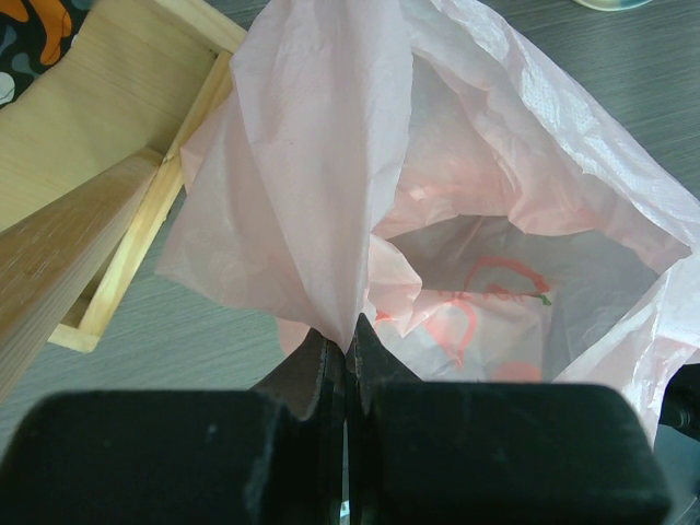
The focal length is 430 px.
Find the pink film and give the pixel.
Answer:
(328, 164)

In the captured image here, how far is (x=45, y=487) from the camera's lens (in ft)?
0.095

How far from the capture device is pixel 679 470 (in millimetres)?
666

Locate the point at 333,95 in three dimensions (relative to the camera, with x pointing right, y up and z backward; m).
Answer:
(-0.006, 0.055, -0.138)

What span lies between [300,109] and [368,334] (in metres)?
0.075

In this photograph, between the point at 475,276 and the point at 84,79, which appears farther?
the point at 475,276

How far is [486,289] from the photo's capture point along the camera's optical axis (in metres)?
0.376

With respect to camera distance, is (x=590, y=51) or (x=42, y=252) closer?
(x=42, y=252)

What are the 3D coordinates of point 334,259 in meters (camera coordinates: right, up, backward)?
(-0.005, 0.002, -0.129)

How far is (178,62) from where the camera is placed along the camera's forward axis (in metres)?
0.294

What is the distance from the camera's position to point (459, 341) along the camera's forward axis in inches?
14.27

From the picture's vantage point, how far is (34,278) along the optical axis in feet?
0.297

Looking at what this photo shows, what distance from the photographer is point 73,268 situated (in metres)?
0.110

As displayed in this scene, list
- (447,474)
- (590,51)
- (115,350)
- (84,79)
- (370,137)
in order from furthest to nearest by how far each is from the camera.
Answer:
1. (590,51)
2. (115,350)
3. (84,79)
4. (370,137)
5. (447,474)

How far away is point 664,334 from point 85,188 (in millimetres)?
271

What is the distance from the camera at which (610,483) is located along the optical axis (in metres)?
0.029

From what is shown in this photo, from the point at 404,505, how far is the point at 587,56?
466 millimetres

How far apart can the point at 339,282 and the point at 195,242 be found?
7.2cm
